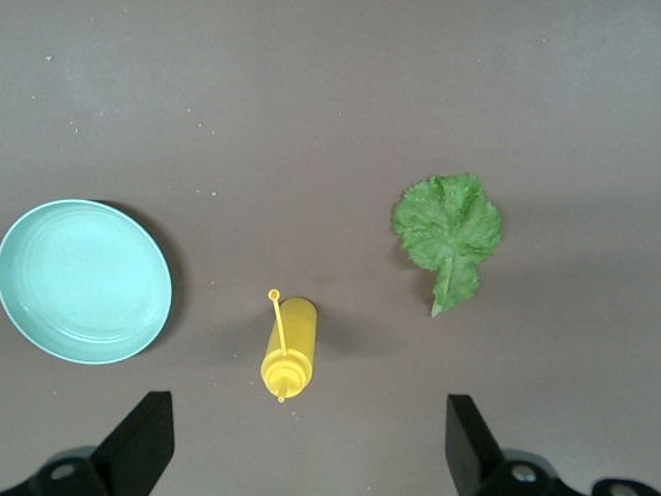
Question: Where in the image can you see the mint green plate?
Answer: column 84, row 279

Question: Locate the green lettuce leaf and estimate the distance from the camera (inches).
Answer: column 446, row 231, 21.1 inches

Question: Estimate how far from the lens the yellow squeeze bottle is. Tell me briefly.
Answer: Looking through the camera, the yellow squeeze bottle is about 17.3 inches away.

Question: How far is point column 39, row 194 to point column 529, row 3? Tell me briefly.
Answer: Straight-line distance, point column 39, row 194 to point column 529, row 3: 23.0 inches.

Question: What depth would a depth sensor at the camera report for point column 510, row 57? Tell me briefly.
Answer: Point column 510, row 57 sits 19.5 inches from the camera.

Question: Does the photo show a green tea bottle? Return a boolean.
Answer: false

